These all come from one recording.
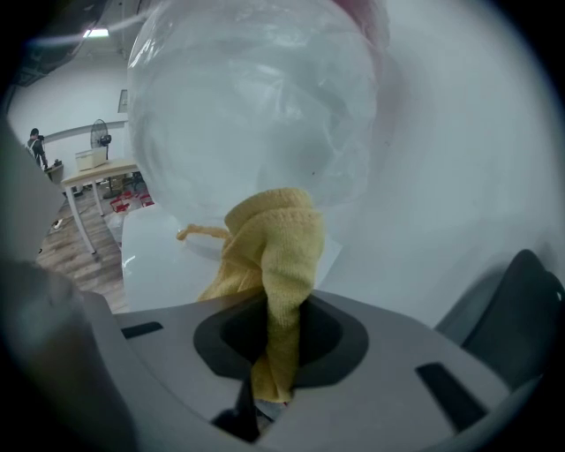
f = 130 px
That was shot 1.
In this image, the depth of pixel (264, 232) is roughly 8 centimeters.
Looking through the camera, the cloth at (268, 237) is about 8 centimeters away.
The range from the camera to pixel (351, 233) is 23 centimeters.
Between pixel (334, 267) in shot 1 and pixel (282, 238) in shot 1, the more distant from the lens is pixel (334, 267) in shot 1.
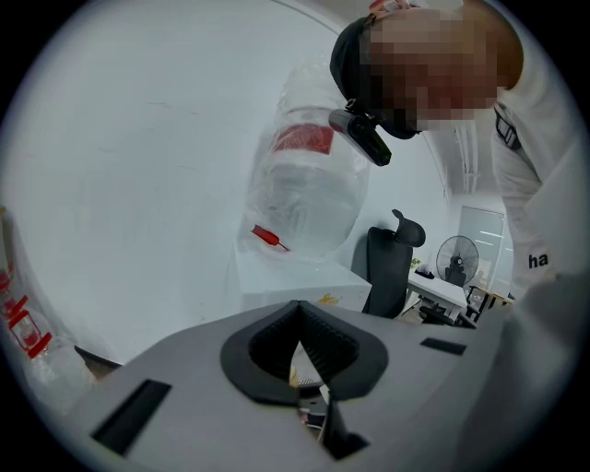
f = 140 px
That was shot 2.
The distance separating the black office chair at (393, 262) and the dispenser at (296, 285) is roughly 74 centimeters.
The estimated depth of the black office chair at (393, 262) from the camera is 69 centimeters.
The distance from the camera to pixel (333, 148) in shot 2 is 21 centimeters.
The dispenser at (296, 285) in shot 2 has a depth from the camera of 20 centimeters.
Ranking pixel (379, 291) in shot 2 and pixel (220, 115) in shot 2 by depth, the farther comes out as pixel (379, 291) in shot 2.
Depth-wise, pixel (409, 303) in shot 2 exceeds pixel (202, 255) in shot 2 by 131 centimeters.
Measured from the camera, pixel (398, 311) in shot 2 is 72 centimeters away.
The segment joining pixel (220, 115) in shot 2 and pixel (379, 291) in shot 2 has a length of 97 centimeters.
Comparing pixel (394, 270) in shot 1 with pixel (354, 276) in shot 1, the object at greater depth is pixel (354, 276) in shot 1.
